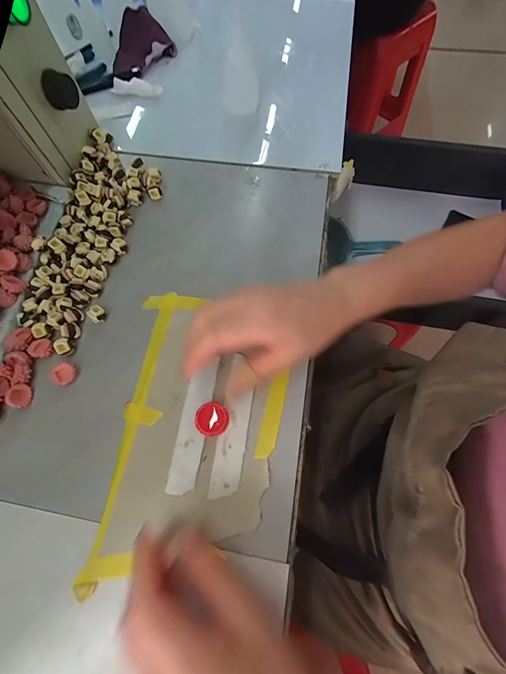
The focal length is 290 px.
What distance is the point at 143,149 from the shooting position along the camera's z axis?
0.428 m

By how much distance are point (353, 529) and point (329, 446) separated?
10.1cm

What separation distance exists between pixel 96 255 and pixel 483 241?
1.243ft

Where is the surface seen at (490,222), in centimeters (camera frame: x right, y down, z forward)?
(22.3, -10.7, 27.2)

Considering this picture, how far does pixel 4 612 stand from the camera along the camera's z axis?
21.8 cm

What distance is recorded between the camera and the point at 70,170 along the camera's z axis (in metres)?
0.333

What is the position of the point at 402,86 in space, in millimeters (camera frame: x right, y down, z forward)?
(619, -1038, 1200)

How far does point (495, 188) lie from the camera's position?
0.684 meters

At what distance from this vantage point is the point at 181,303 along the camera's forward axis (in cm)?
29.7

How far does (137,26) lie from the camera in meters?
0.430

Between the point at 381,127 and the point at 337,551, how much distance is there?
179.9 centimetres

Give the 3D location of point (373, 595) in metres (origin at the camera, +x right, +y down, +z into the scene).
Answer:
(0.128, 0.276, 0.310)

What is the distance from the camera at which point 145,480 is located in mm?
241

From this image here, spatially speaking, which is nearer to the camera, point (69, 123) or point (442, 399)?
point (442, 399)

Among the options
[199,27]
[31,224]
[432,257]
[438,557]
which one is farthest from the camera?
[199,27]

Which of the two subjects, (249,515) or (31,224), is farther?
(31,224)

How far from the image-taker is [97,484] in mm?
243

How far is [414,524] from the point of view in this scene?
19.6 cm

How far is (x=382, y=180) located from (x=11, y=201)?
2.576 feet

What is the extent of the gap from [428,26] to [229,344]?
1.310 metres

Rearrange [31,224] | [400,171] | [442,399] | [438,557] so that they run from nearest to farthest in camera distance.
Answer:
[438,557], [442,399], [31,224], [400,171]

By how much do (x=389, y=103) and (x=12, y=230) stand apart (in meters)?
1.613
